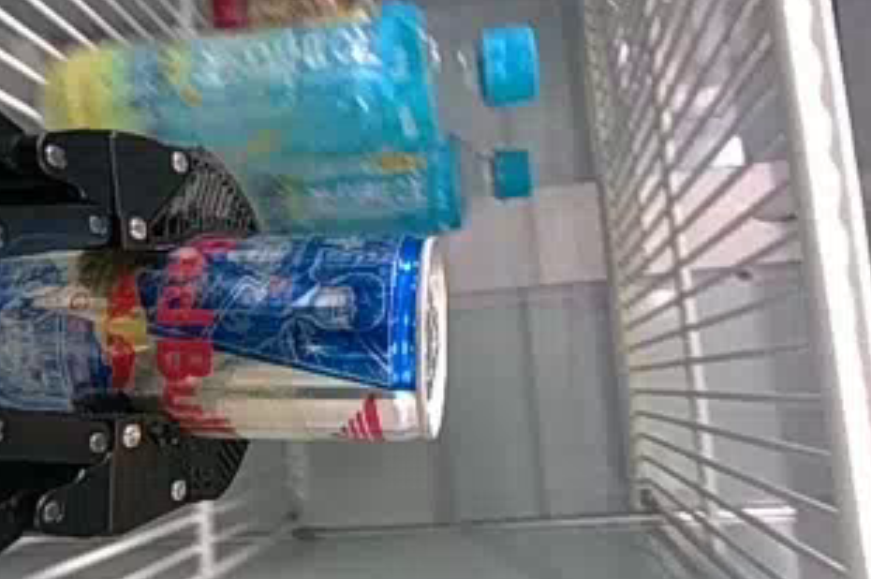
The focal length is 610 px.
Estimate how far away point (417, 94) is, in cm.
24.1
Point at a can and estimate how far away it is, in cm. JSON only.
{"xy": [273, 333], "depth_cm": 14.0}
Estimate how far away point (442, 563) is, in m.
0.388
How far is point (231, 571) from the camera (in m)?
0.402
